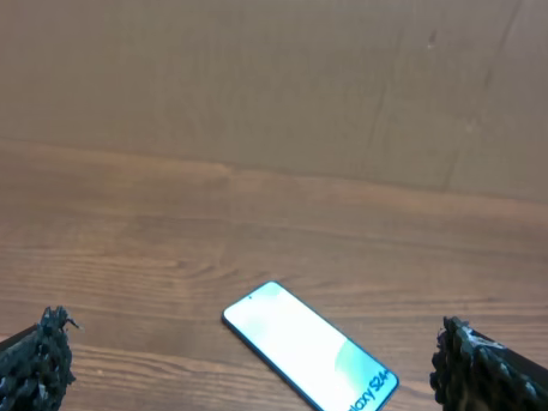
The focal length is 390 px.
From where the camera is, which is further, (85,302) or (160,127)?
(160,127)

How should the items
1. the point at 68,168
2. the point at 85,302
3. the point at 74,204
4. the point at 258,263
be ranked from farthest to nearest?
the point at 68,168 → the point at 74,204 → the point at 258,263 → the point at 85,302

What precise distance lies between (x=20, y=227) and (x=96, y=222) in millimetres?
85

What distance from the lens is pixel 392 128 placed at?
62.3cm

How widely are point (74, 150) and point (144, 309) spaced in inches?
14.94

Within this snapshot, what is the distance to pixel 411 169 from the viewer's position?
65.7 centimetres

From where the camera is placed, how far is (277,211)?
0.55 meters

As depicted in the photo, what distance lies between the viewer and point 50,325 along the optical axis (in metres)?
0.09

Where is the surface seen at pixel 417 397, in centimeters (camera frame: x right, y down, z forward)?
(12.3, 16.4, 33.7)

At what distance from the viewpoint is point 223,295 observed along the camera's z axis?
15.96 inches

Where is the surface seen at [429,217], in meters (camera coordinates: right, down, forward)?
(0.233, 0.018, 0.592)

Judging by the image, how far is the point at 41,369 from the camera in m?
0.08

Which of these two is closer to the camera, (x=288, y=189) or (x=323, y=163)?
(x=288, y=189)

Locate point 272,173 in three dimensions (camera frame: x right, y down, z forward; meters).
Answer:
(-0.003, -0.054, 0.649)

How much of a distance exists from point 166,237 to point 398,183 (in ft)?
1.33

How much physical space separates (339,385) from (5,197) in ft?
1.56

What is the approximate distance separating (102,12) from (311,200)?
1.332 ft

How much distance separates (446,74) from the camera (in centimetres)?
58.1

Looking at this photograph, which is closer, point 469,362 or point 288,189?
point 469,362

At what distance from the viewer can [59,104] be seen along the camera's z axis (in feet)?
2.01

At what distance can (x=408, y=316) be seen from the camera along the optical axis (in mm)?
414

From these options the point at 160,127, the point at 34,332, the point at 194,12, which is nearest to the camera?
the point at 34,332

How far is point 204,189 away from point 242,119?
133mm
